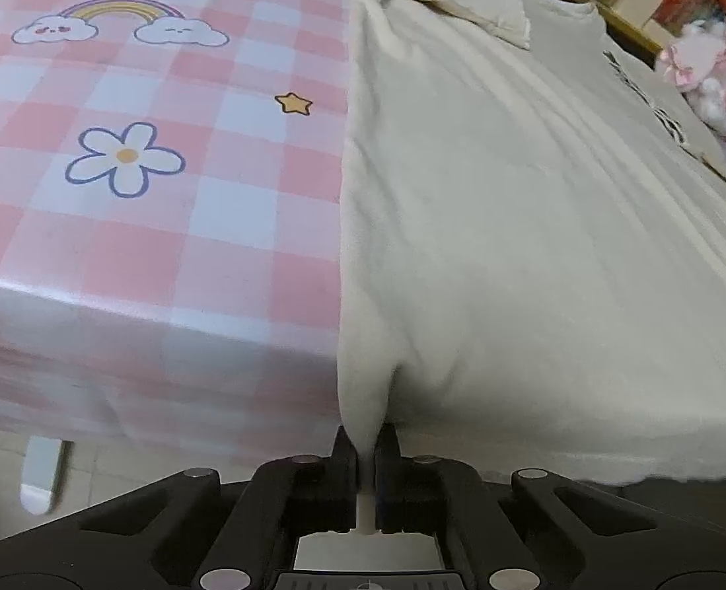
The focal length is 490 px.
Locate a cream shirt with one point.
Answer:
[536,231]

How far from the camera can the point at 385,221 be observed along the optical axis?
16.8 cm

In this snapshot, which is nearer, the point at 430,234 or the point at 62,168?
the point at 62,168

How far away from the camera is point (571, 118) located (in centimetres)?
30.2

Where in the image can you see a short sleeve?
(470,4)

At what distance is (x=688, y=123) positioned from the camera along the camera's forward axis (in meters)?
0.476

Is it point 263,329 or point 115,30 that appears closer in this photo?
point 263,329

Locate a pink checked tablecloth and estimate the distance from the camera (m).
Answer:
[39, 179], 0.126 m

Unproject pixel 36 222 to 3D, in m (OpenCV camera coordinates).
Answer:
(-0.094, -0.022, 0.118)

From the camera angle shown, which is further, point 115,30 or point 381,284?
point 115,30

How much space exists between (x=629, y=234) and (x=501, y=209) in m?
0.096

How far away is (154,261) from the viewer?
126 mm

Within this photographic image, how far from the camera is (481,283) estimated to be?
6.64 inches

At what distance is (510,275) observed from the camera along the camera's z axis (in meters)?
0.178

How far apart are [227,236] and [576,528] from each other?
0.117 m

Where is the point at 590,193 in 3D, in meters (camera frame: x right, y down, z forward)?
(0.124, -0.057, 0.246)

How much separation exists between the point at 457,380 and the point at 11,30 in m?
0.241

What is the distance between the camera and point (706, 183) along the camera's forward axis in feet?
1.204

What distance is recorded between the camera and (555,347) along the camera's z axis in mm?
166
